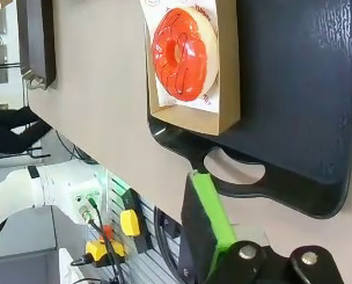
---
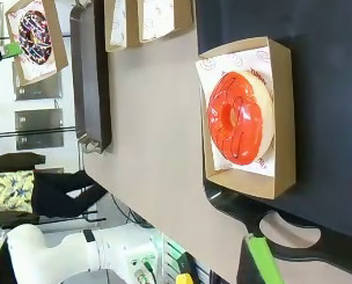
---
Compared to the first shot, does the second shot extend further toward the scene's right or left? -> left
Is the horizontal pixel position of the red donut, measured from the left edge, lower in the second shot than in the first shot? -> no
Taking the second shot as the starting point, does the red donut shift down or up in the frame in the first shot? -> up
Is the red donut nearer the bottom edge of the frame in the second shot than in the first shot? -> yes
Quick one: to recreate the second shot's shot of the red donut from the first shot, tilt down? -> no
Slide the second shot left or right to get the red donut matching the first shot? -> left
